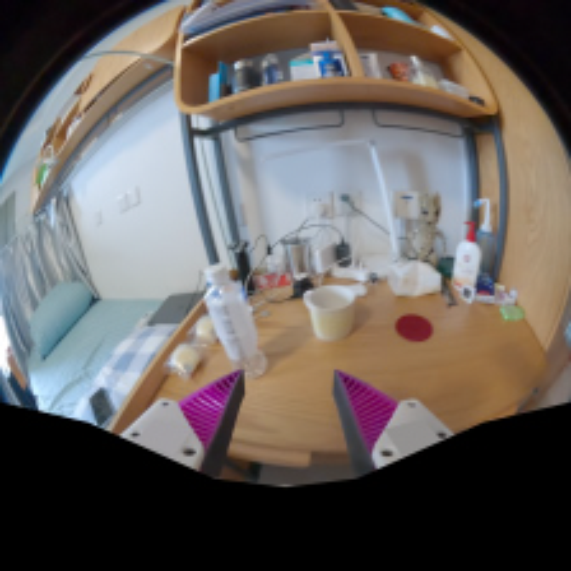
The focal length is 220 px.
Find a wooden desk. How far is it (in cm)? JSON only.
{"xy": [307, 378], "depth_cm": 38.7}
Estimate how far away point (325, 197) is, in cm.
63.8
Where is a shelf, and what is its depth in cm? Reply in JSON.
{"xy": [327, 98], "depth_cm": 37.2}
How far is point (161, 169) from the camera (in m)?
0.71
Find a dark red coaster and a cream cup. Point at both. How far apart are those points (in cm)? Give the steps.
Dark red coaster: at (414, 327), depth ≈ 44.4 cm
Cream cup: at (332, 312), depth ≈ 43.2 cm
Difference in the image plane ≈ 20.6 cm
Depth difference = 44.4 − 43.2 = 1.2 cm
Straight-line distance = √(difference in the image plane² + depth difference²) = √(20.6² + 1.2²) = 20.6 cm
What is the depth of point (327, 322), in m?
0.45
